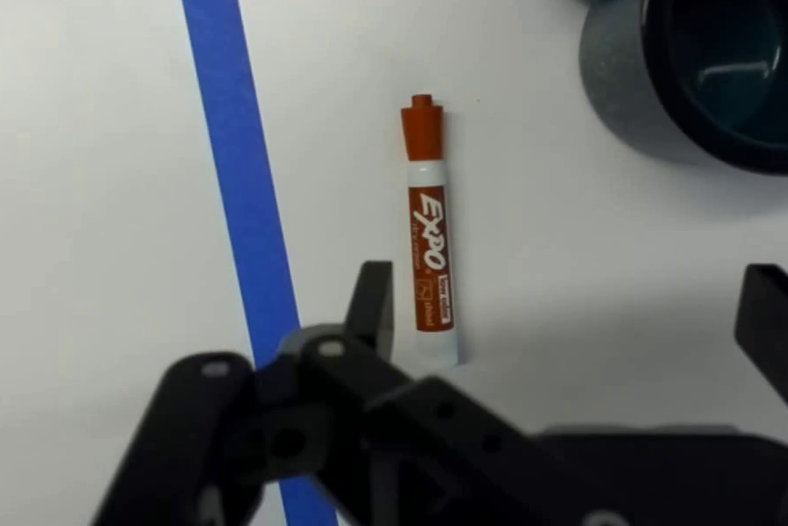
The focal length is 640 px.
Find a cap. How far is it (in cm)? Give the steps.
Position in the image: (424, 111)
Edges: (422, 94), (422, 160)
Apparent size = 160 - 94 = 66 px
Actual size ≈ 2.8 cm
Depth = focal length · actual size / apparent size = 640 · 2.8 / 66 = 27.2 cm
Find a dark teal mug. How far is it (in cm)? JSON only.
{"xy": [767, 31], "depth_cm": 27.9}
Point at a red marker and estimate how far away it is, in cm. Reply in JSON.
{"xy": [427, 206], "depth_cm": 27.6}
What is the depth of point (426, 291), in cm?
27.9
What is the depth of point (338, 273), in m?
0.291
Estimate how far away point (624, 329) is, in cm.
30.2
